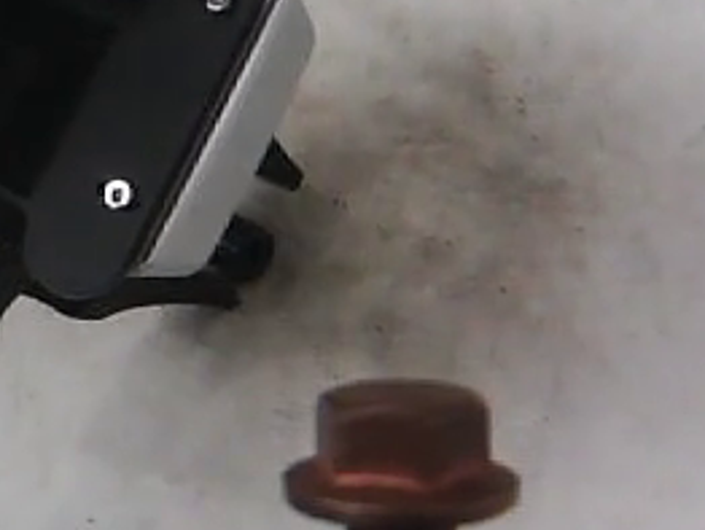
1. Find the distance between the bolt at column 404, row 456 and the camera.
10.5 centimetres
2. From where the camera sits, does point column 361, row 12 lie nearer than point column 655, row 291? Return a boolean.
False
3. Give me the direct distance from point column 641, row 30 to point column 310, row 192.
11.3 centimetres
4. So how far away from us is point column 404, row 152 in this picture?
41.2 centimetres
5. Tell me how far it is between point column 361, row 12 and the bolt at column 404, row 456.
35.1 centimetres
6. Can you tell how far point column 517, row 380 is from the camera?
36.6 centimetres
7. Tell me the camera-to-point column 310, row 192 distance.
41.9 centimetres
